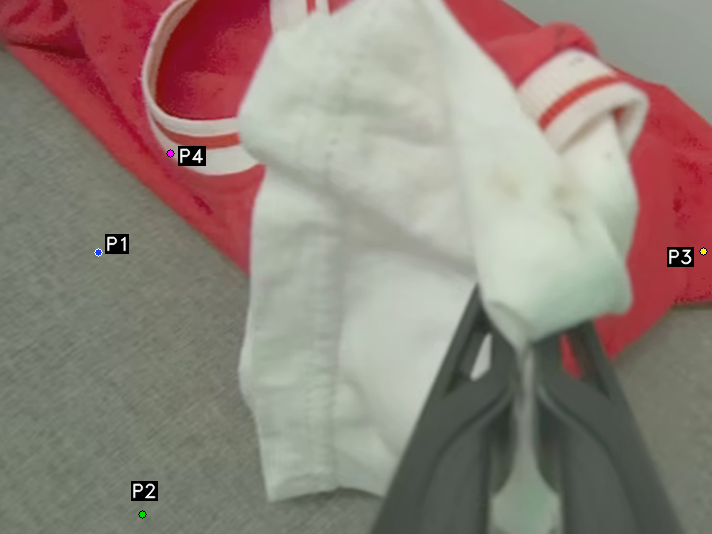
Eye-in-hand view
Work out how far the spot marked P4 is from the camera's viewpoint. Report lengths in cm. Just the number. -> 23
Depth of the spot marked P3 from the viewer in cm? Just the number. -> 23
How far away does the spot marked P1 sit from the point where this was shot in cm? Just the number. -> 23
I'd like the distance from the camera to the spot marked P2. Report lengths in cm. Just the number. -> 19
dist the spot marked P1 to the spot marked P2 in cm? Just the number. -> 9
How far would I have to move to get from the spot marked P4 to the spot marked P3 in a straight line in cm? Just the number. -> 19
